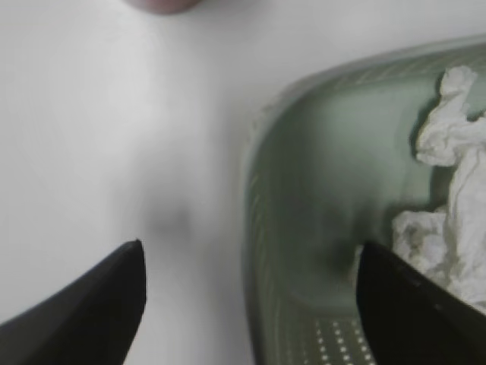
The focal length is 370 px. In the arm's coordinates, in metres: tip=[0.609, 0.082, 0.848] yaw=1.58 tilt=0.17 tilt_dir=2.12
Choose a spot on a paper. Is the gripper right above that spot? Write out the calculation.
Paper: pixel (455, 205)
Spot straight below the gripper: (229, 199)
Error right in the image ≈ 0.105 m
Error up in the image ≈ 0.001 m
Image right, in the arm's axes = (cos(yaw), sin(yaw)) = (cos(1.58), sin(1.58)) = (-0.009, 1.000)
Image up, in the arm's axes = (-sin(yaw), cos(yaw)) = (-1.000, -0.009)
Move = error right × image right + error up × image up = 0.105 × (-0.009, 1.000) + 0.001 × (-1.000, -0.009) = (-0.002, 0.105) m
New position = tip + move = (0.609, 0.082) + (-0.002, 0.105) = (0.607, 0.187) m
Distance to move = √((-0.002)² + 0.105²) = 0.105 m
Lined up (within 0.02 m)? 0.105 ≥ 0.02, so no
